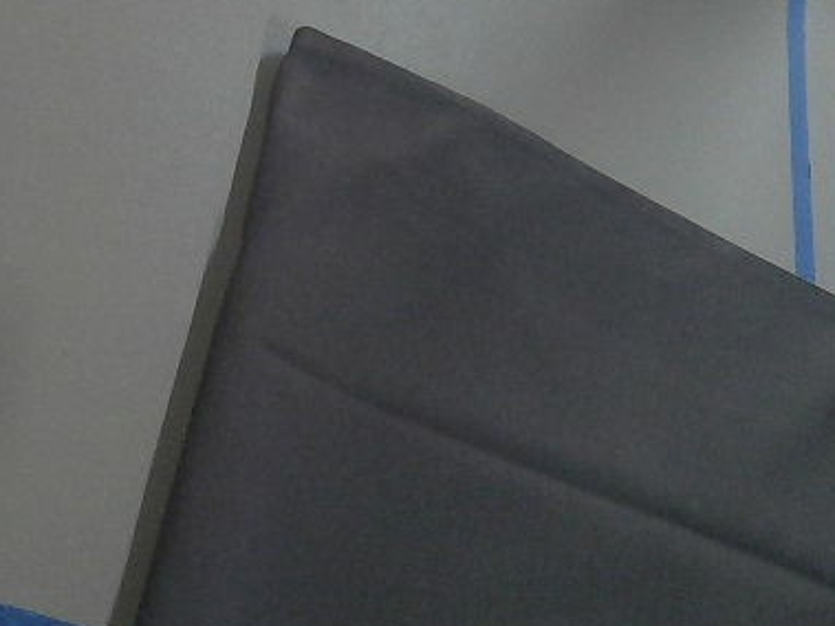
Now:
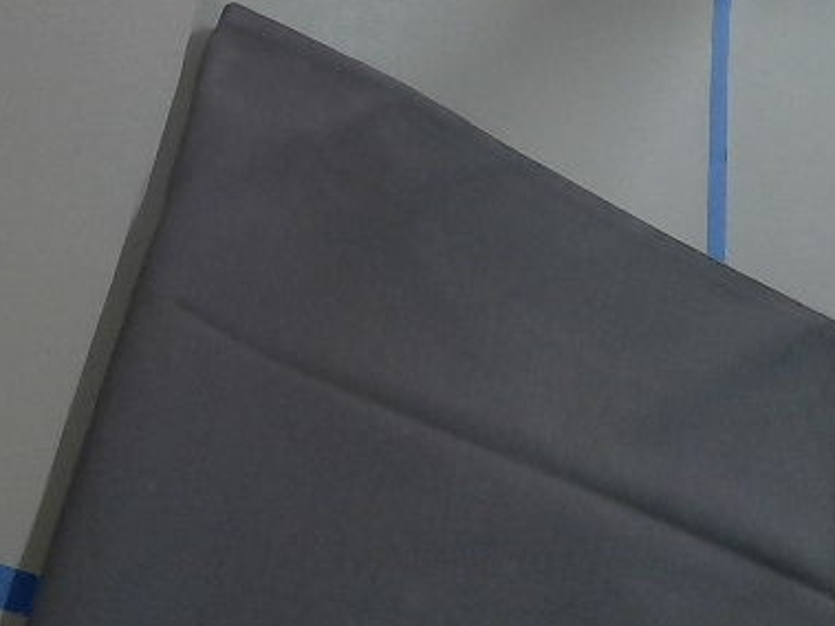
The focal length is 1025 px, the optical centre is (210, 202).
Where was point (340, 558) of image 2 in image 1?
[440, 612]
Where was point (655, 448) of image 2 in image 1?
[757, 483]
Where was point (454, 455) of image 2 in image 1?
[552, 497]
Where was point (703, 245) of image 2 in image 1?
[791, 265]
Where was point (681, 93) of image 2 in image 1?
[761, 107]
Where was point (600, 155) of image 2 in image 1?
[683, 174]
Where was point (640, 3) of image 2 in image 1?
[714, 14]
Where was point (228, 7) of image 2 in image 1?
[299, 31]
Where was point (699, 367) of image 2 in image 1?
[797, 395]
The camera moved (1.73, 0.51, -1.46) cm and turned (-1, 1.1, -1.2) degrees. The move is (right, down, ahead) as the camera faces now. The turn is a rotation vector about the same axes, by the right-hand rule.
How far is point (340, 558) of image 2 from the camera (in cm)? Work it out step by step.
In image 1: (440, 612)
Lens distortion: small
Without the rotation = (440, 612) rotated by (1, -1.1, 1.2) degrees = (410, 594)
Parallax in x = 410 - 340 = 70 px
Pixels from centre = 410 - 210 = 200 px
Depth = (focal length * move right - pixels from centre * move ahead) / parallax = (1025 * 1.73 - 200 * (-1.46)) / 70 = (1773.25 - (-292)) / 70 = 2065.25 / 70 = 29.5 cm
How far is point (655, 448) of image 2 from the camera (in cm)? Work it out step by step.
In image 1: (757, 483)
Lens distortion: small
Without the rotation = (757, 483) rotated by (1, -1.1, 1.2) degrees = (724, 472)
Parallax in x = 724 - 655 = 69 px
Pixels from centre = 724 - 210 = 514 px
Depth = (focal length * move right - pixels from centre * move ahead) / parallax = (1025 * 1.73 - 514 * (-1.46)) / 69 = (1773.25 - (-750.44)) / 69 = 2523.69 / 69 = 36.6 cm
